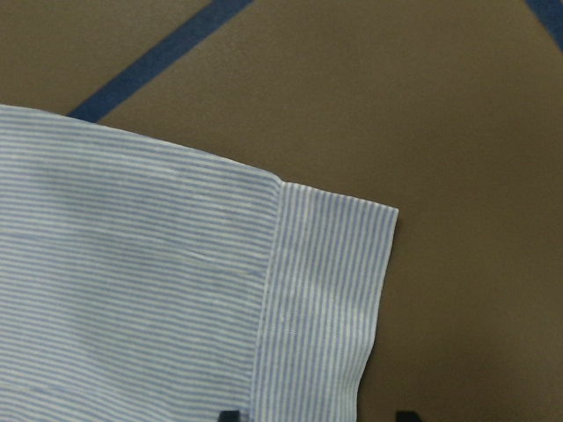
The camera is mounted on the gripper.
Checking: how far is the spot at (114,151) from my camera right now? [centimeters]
about 16.7 cm
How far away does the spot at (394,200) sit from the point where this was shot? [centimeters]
about 15.6 cm
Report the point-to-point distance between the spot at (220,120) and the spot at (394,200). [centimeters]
about 7.5 cm
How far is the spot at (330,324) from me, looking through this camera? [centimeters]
about 15.8 cm
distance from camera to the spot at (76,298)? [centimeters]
about 17.2 cm
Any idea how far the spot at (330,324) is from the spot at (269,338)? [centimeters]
about 2.5 cm
